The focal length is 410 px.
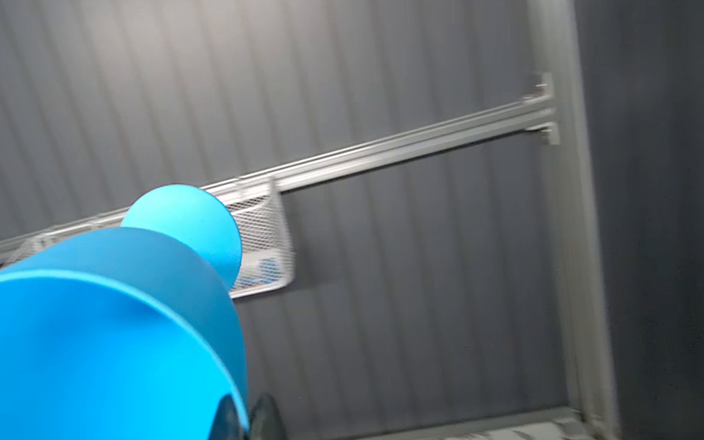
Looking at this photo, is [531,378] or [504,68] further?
[531,378]

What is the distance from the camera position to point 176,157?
570 millimetres

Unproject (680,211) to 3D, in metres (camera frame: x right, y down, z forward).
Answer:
(0.309, -0.012, 0.497)

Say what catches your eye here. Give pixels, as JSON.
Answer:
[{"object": "blue wine glass", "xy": [40, 398]}]

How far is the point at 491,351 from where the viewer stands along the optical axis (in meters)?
0.745

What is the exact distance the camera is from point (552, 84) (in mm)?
592

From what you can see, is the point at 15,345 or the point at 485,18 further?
the point at 485,18

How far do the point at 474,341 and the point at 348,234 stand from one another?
10.41 inches

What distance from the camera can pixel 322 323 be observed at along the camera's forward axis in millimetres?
695

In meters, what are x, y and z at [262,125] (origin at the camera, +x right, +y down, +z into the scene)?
(-0.133, -0.130, 0.574)

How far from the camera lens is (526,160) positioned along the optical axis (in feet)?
2.125

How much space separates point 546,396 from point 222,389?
2.486 ft

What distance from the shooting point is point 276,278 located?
52.8 centimetres

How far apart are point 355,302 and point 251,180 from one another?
255 mm

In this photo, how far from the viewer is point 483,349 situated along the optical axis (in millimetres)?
743

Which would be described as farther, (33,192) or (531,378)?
(531,378)

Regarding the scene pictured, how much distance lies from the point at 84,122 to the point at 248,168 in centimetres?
25.8

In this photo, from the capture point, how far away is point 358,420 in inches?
30.13
